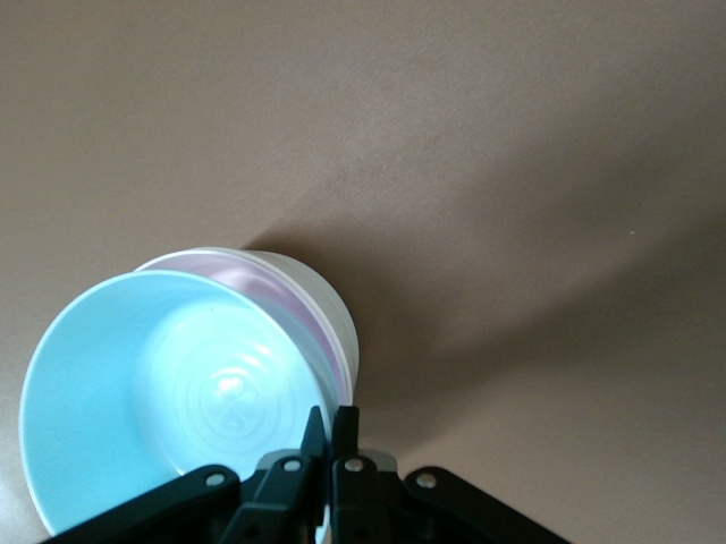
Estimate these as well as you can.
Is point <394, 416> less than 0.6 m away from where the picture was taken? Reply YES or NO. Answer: YES.
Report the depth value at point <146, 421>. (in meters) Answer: 0.221 m.
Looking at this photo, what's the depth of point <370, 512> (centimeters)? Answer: 9.3 cm.
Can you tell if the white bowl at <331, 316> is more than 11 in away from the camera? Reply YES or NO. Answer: NO.
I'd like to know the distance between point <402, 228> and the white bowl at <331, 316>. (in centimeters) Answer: 5.2 cm.
